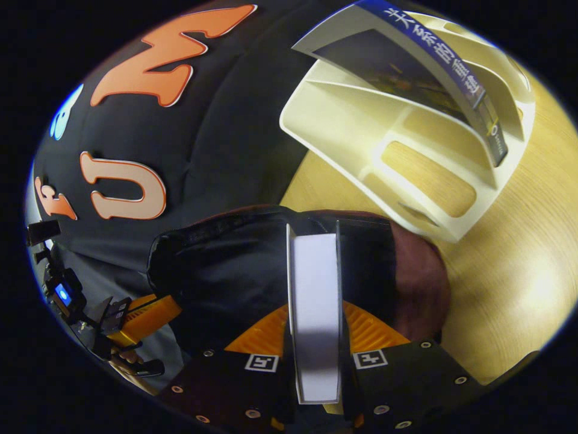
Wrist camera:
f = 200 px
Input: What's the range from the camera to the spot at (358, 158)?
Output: 11.6in
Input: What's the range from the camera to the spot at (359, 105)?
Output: 9.2in
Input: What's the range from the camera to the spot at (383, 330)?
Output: 3.2in
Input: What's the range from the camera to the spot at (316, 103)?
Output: 9.0in
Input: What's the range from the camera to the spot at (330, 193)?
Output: 16.4in
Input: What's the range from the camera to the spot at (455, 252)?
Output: 6.6in
